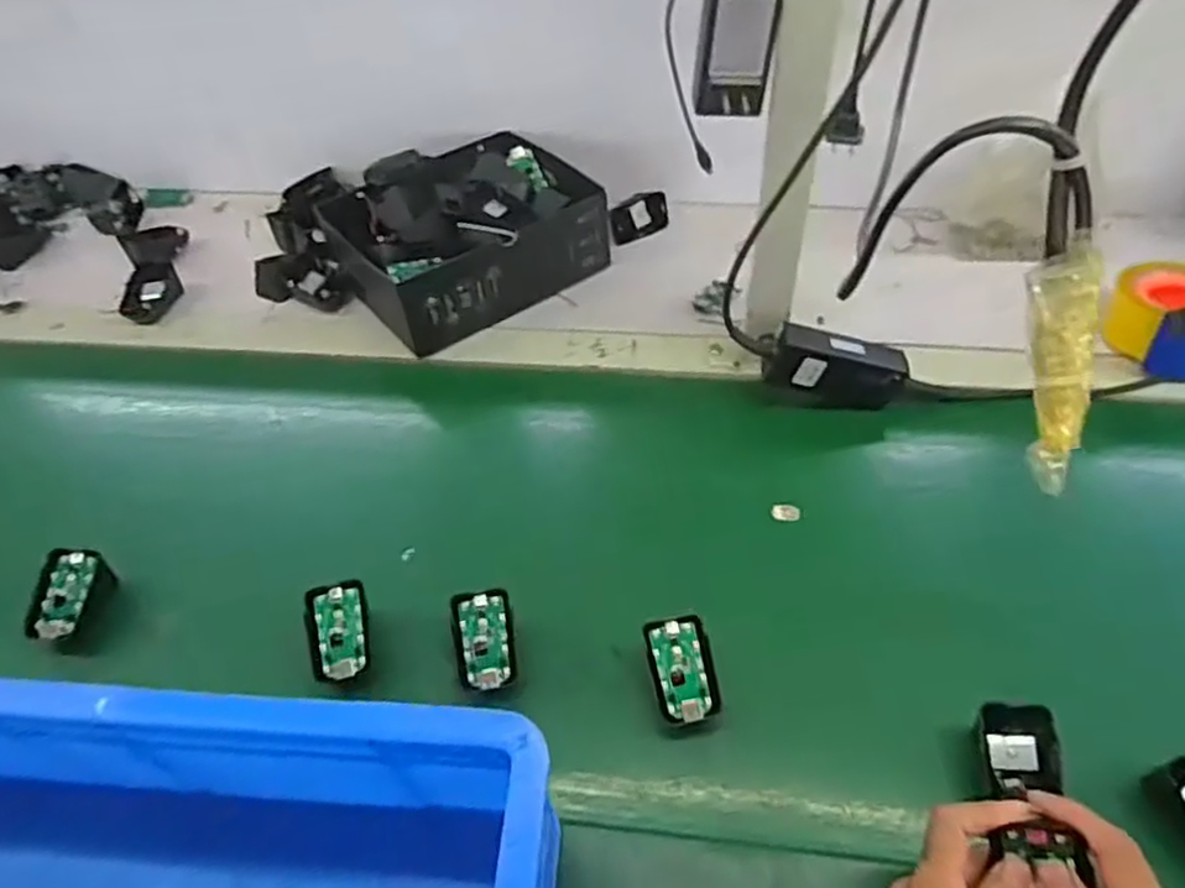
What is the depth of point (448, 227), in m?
0.785
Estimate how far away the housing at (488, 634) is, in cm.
55.7
